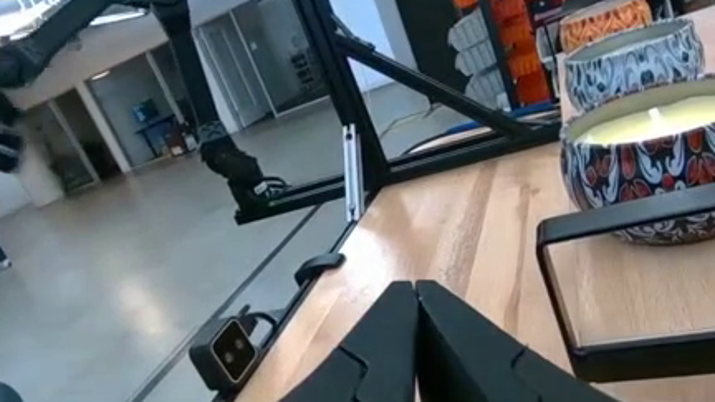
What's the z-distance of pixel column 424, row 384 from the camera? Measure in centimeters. 9.0 centimeters
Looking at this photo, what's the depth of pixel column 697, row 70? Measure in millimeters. 247 millimeters
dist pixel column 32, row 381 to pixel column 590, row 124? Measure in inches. 144.1 inches
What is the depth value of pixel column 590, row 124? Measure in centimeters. 18.1 centimeters
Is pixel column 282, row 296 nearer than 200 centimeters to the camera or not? no
